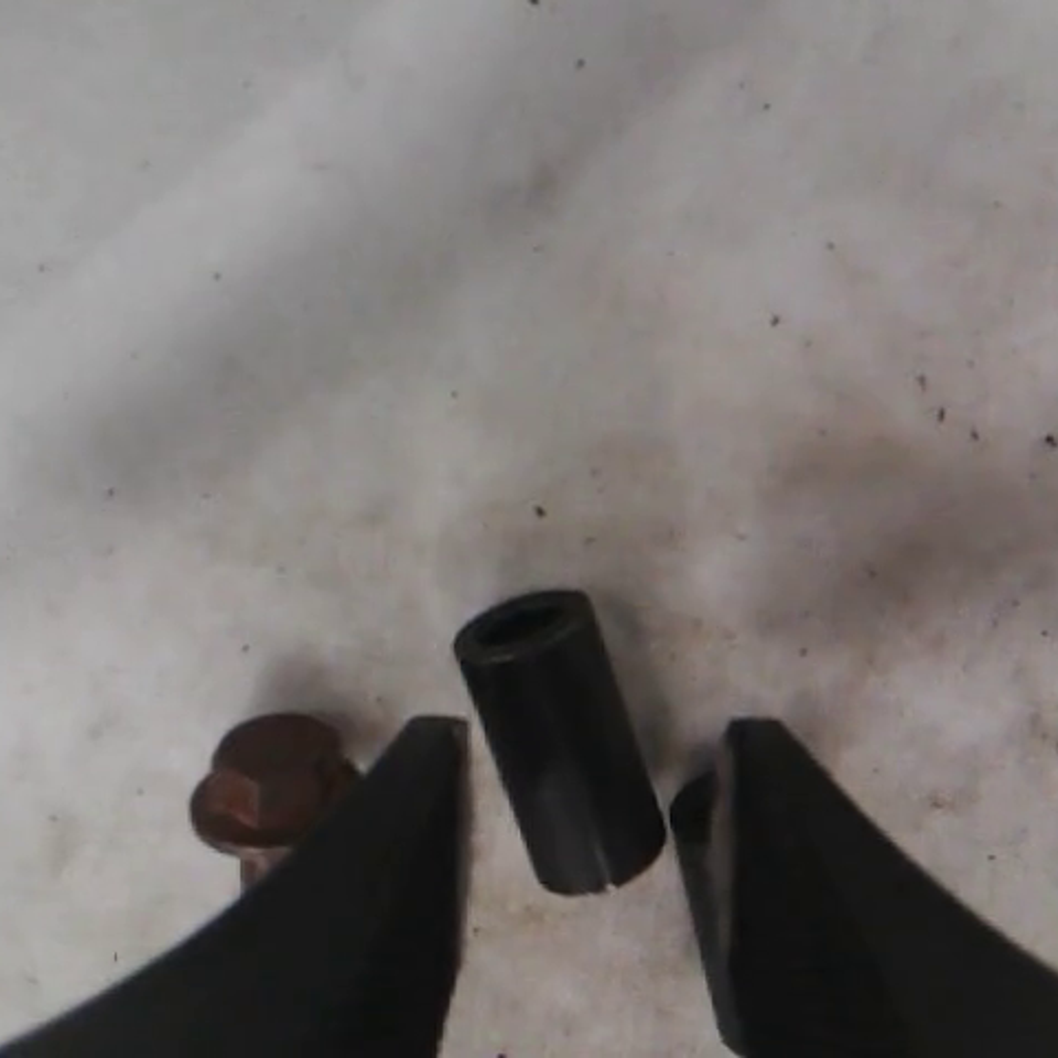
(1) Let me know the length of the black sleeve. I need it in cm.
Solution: 3.7
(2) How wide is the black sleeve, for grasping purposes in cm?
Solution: 1.7
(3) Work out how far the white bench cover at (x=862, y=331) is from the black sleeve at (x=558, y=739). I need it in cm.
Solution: 6.2
